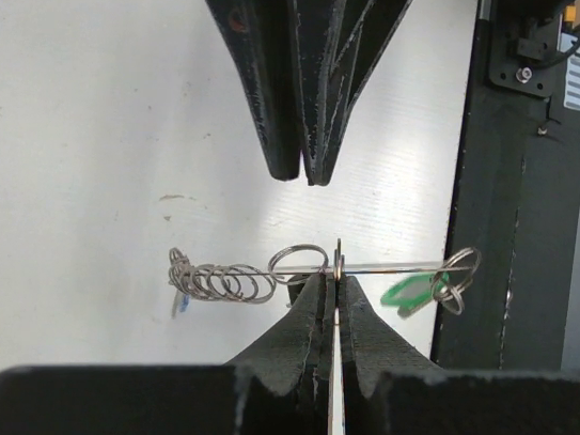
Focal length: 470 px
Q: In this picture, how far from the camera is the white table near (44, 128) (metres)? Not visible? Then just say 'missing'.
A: 0.362m
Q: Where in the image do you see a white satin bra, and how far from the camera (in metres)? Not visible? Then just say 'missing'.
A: missing
